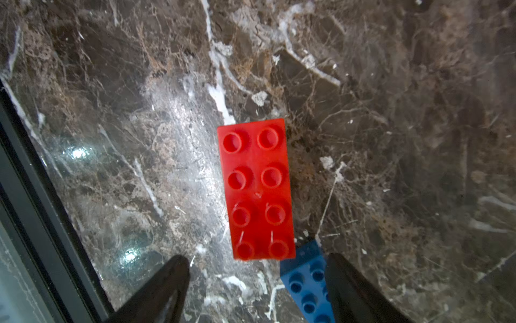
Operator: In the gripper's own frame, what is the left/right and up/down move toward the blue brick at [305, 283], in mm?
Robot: right by 32 / down by 34
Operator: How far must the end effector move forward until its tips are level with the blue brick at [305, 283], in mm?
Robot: 11
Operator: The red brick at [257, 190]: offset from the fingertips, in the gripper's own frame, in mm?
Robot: left by 1 / up by 38 / forward by 7
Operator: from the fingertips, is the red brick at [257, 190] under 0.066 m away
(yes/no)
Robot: Yes.
